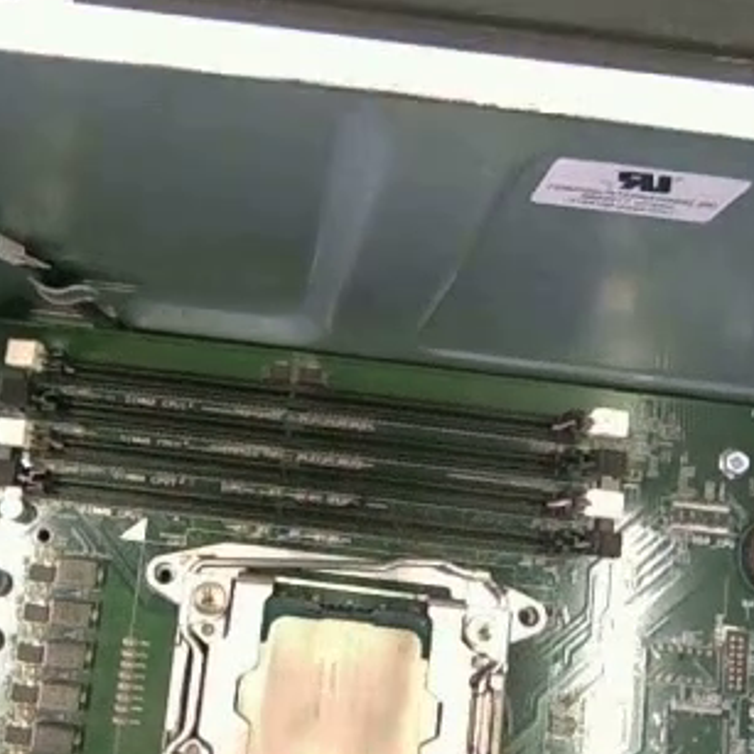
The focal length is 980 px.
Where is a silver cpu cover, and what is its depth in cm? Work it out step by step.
Location: (322, 661)
Edges: (172, 678), (501, 719)
Apparent span = √((501 - 172)² + (719 - 678)²) = 332 px
Real span ≈ 8.2 cm
Depth = focal length · real span / apparent span = 980 · 8.2 / 332 = 24.2 cm
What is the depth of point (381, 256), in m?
0.20
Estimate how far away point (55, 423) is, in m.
0.25
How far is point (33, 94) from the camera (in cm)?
14.8
